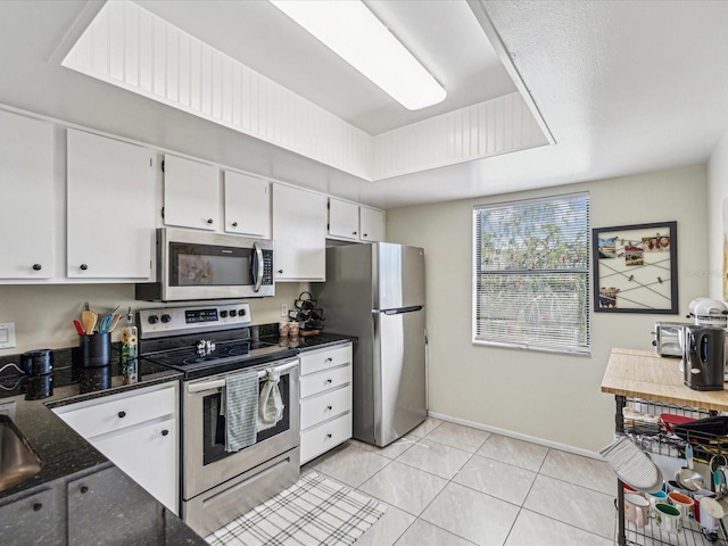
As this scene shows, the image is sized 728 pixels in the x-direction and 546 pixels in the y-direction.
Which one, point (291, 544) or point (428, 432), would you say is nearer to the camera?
point (291, 544)

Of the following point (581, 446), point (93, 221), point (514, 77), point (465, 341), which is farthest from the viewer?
point (465, 341)

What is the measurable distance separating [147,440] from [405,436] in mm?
2117

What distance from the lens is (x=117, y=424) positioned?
1.67m

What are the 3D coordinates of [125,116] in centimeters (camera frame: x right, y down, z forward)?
(-111, -73, 173)

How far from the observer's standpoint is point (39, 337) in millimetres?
1955

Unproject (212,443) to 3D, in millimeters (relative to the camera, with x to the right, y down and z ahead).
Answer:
(-821, 919, 2008)

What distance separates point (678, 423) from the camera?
60.1 inches

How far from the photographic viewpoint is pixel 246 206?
2586mm

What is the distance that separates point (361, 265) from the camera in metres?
3.05

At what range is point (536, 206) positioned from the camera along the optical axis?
317cm

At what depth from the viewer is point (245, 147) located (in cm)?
212

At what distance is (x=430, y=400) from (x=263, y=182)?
100 inches

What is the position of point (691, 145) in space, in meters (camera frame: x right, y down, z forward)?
(1.87, -0.73, 2.12)

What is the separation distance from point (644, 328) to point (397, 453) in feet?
6.68

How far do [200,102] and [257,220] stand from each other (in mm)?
1029

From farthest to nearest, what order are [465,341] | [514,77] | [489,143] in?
[465,341] > [489,143] > [514,77]

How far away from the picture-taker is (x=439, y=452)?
9.66 ft

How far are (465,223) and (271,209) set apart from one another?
1798mm

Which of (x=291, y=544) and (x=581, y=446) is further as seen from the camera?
(x=581, y=446)

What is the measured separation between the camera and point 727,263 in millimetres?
1856

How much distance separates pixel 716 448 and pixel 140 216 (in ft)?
9.27

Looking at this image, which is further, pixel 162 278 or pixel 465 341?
pixel 465 341
